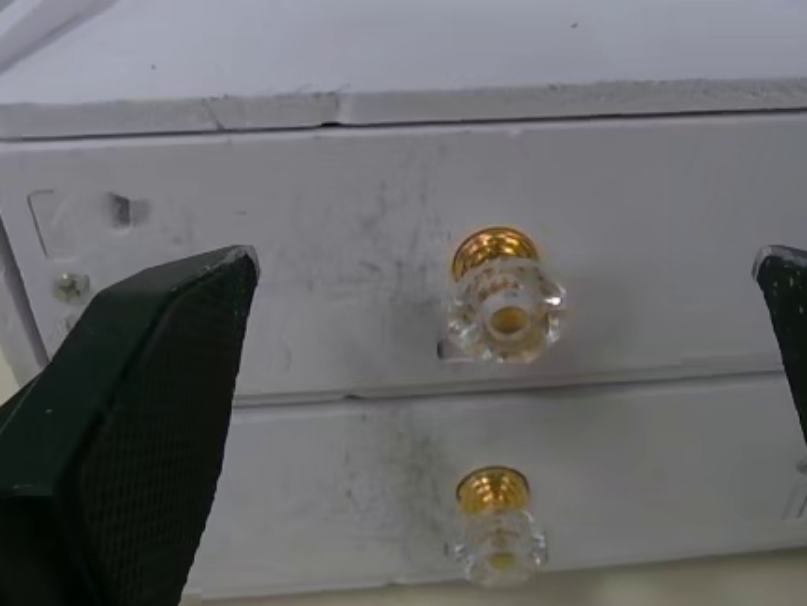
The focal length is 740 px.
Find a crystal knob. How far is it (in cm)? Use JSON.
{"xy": [509, 303], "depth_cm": 12.0}
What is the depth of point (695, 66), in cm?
12.4
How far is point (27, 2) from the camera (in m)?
0.148
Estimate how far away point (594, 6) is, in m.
0.165
